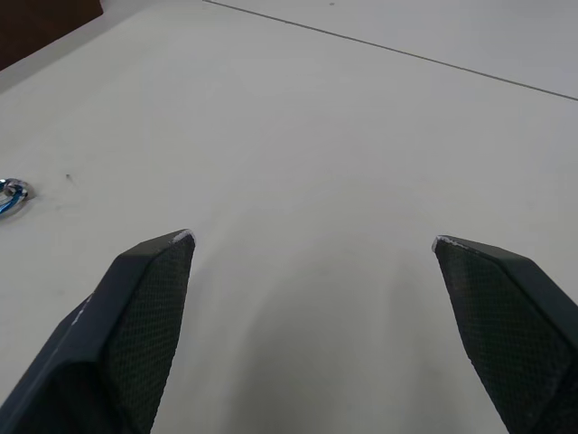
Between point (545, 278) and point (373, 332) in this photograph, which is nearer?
point (545, 278)

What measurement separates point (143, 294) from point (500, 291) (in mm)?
71

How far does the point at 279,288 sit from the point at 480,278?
70 mm

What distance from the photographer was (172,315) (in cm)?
8.2

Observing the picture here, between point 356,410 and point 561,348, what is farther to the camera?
point 356,410

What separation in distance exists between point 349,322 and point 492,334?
5.3 cm

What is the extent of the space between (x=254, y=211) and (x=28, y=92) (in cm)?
16.4

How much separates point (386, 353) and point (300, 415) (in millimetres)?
33

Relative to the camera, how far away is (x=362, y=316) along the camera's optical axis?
122 millimetres

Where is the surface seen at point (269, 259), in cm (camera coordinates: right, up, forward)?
(-0.7, -1.6, 13.6)

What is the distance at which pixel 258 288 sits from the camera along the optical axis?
5.07 inches

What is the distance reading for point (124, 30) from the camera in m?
0.24

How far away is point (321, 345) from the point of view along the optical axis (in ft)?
0.38

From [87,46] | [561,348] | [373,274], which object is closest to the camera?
[561,348]

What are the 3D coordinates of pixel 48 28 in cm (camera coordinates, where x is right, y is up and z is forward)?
(-16.1, 12.7, 23.2)

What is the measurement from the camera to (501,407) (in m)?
0.07

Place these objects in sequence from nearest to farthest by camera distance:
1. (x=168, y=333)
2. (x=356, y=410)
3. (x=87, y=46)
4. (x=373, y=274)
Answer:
(x=168, y=333)
(x=356, y=410)
(x=373, y=274)
(x=87, y=46)

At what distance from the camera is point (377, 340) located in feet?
0.38

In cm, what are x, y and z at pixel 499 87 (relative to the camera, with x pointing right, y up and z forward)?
(12.3, 7.6, 20.2)

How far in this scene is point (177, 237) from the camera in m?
0.09

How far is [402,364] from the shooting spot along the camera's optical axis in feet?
0.36

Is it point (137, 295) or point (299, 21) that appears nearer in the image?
point (137, 295)
